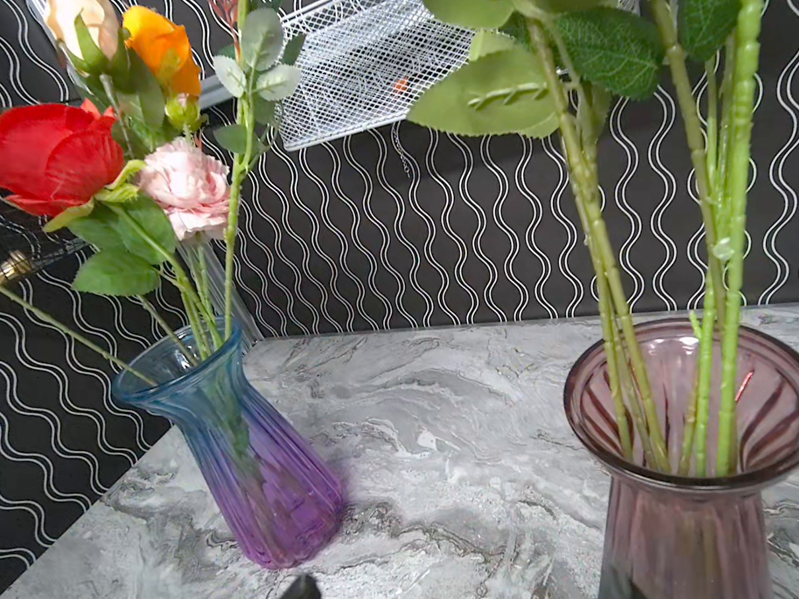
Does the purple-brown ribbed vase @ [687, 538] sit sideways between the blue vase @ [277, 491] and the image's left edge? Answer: No
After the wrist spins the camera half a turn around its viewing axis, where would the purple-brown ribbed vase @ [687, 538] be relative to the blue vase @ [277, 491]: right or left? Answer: Left
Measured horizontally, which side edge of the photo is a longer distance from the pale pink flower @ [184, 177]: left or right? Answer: Right
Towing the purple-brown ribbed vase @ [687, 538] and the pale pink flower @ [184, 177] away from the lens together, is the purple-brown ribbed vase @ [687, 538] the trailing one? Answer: Yes
